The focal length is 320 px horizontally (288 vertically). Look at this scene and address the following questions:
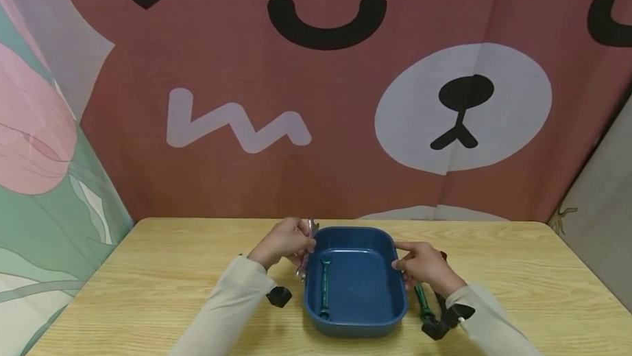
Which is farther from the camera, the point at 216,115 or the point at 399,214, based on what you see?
the point at 399,214

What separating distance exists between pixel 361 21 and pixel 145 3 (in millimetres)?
343

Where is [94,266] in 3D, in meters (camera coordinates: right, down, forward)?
(-0.452, 0.202, 0.658)

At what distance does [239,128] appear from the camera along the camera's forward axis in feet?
2.146

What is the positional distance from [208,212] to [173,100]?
1.050ft

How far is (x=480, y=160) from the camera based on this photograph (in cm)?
68.2

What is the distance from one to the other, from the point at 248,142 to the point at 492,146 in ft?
1.639

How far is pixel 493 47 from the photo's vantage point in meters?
0.560

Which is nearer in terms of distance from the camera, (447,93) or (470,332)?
(470,332)

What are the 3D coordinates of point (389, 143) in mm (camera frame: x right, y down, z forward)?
(149, -78, 664)

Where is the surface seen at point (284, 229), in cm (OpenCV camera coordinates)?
(-5.1, 9.3, 51.6)

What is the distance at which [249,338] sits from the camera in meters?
0.504

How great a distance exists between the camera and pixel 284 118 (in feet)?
2.085

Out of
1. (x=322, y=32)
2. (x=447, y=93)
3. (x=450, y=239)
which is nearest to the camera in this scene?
(x=322, y=32)

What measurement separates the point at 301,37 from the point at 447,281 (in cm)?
47.9

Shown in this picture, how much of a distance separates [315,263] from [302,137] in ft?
0.944

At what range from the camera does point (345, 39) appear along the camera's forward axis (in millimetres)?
552

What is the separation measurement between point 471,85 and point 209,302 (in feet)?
1.934

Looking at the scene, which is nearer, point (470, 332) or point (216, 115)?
point (470, 332)

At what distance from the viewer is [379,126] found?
25.28 inches

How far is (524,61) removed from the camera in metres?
0.570

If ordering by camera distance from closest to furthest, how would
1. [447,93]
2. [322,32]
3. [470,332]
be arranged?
[470,332]
[322,32]
[447,93]

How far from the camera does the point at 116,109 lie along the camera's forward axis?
64.1 cm
